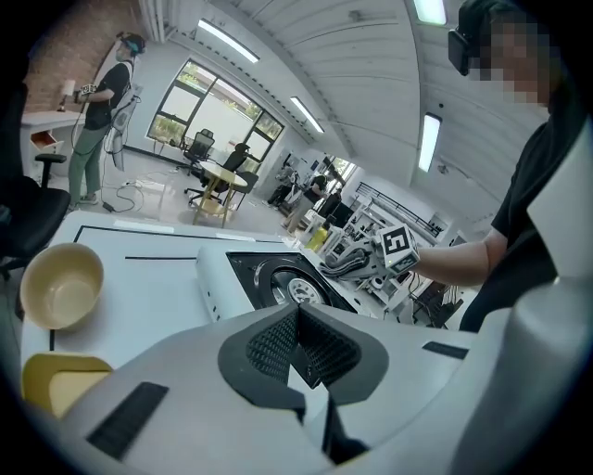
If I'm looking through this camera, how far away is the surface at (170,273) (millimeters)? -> 194mm or so.
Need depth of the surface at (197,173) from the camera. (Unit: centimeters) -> It's about 178.4cm away.
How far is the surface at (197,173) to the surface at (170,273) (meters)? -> My estimate is 2.302m.
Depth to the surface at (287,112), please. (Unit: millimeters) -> Estimated at 3724mm.
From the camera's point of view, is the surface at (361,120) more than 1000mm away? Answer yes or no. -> Yes
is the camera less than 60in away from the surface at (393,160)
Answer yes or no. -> No
